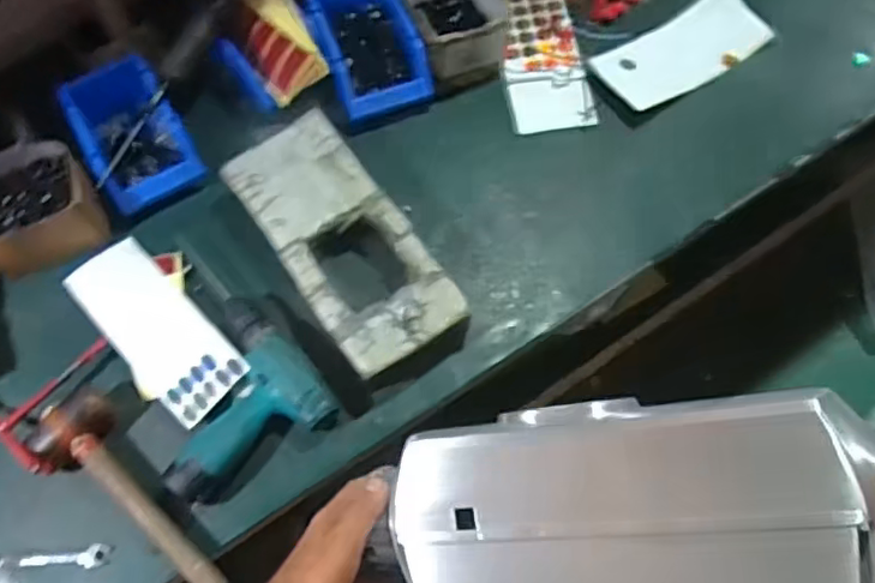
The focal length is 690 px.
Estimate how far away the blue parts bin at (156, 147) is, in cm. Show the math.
Edge pixels: (94, 70), (161, 203)
True size ≈ 19.1 cm
Size in pixels = sqrt((161 - 94)^2 + (203 - 70)^2) = 149 px
Distance from the camera = focal length * true size / size in pixels = 690 * 19.1 / 149 = 88.4 cm
